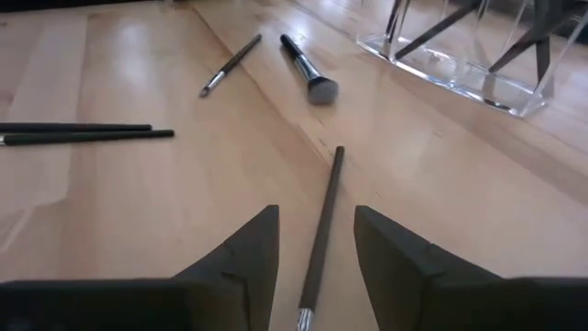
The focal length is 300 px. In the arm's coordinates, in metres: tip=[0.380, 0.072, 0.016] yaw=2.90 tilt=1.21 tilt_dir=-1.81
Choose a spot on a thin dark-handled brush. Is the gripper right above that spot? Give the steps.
Thin dark-handled brush: at (310, 289)
Where the gripper would land: (315, 268)
Offset right in the picture ≈ -0.002 m
Offset up in the picture ≈ -0.009 m
Picture right, in the arm's axes = (cos(yaw), sin(yaw)) = (cos(2.90), sin(2.90)) = (-0.971, 0.239)
Picture up, in the arm's axes = (-sin(yaw), cos(yaw)) = (-0.239, -0.971)
Move = offset right × picture right + offset up × picture up = -0.002 × (-0.971, 0.239) + (-0.009) × (-0.239, -0.971) = (0.004, 0.008) m
Target = tip + move = (0.380, 0.072) + (0.004, 0.008) = (0.384, 0.080) m
Distance to move = √(0.004² + 0.008²) = 0.009 m
Lined up (within 0.02 m)? 0.009 < 0.02, so yes
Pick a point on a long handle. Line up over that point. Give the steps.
Long handle: at (21, 139)
Where the gripper would land: (315, 268)
Offset right in the picture ≈ -0.192 m
Offset up in the picture ≈ 0.090 m
Picture right, in the arm's axes = (cos(yaw), sin(yaw)) = (cos(2.90), sin(2.90)) = (-0.971, 0.239)
Picture up, in the arm's axes = (-sin(yaw), cos(yaw)) = (-0.239, -0.971)
Move = offset right × picture right + offset up × picture up = -0.192 × (-0.971, 0.239) + 0.090 × (-0.239, -0.971) = (0.165, -0.133) m
Target = tip + move = (0.380, 0.072) + (0.165, -0.133) = (0.545, -0.061) m
Distance to move = √(0.165² + (-0.133)²) = 0.212 m
Lined up to begin with (within 0.02 m)? 0.212 ≥ 0.02, so no
